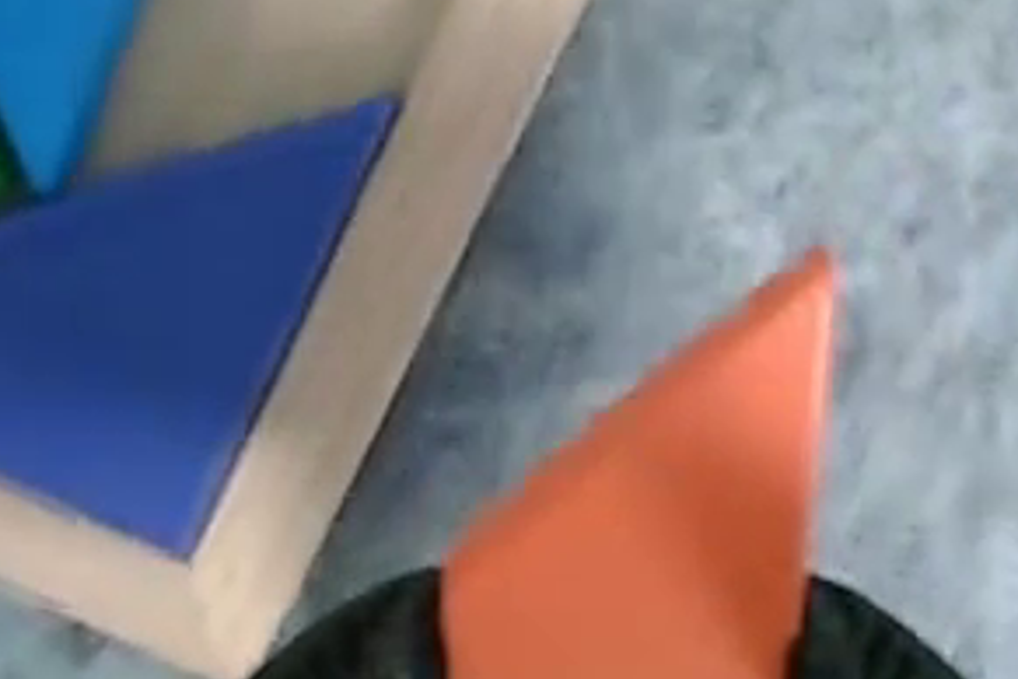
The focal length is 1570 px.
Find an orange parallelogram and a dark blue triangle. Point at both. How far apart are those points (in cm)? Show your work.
Orange parallelogram: pixel (624, 600), depth ≈ 11.5 cm
Dark blue triangle: pixel (89, 344), depth ≈ 14.0 cm
Difference in the image plane ≈ 5.2 cm
Depth difference = 14.0 − 11.5 = 2.5 cm
Straight-line distance = √(difference in the image plane² + depth difference²) = √(5.2² + 2.5²) = 5.8 cm
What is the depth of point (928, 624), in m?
0.156
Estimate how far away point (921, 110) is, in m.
0.144
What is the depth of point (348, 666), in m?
0.110
